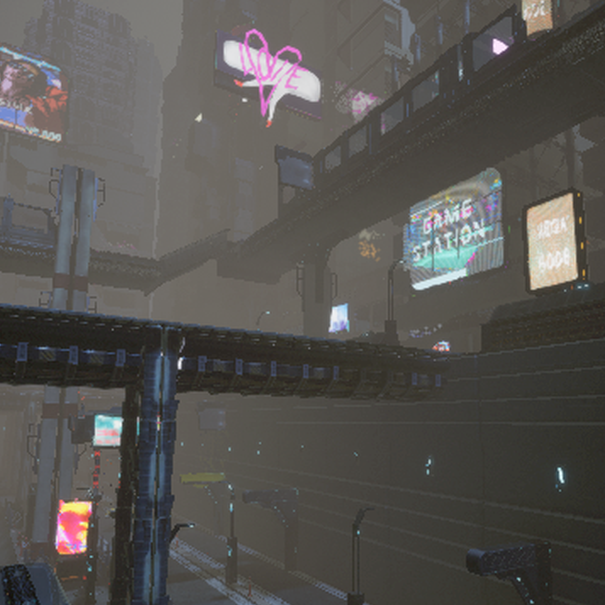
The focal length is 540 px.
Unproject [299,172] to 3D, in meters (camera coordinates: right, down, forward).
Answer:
(-0.15, -8.53, 36.95)

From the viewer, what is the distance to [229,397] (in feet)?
147

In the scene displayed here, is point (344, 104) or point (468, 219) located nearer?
point (468, 219)

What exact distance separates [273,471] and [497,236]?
21.8 meters

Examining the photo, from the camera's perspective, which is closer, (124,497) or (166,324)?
(166,324)

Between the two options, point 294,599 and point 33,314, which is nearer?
point 33,314

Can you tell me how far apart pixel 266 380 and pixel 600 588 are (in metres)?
13.0

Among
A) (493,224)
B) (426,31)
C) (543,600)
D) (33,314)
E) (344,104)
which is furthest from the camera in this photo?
(344,104)

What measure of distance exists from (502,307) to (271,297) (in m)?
57.3

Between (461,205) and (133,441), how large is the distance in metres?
29.0

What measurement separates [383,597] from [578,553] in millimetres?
11548

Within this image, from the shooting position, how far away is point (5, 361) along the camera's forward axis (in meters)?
15.6

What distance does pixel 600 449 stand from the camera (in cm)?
1749

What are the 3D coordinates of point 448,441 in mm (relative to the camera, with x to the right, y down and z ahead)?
(6440, 6174, 23233)

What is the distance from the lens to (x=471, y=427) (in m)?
22.1

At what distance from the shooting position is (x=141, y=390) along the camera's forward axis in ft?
58.1

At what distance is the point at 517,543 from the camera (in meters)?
18.0

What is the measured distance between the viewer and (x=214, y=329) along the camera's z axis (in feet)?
58.8

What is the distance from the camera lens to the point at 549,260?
3673cm

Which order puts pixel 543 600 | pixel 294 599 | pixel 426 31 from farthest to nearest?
pixel 426 31
pixel 294 599
pixel 543 600

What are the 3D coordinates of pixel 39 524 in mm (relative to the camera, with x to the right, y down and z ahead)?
(-17081, 14592, 34871)

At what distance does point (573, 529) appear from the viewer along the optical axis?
1764 centimetres

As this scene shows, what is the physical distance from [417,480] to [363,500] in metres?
4.37
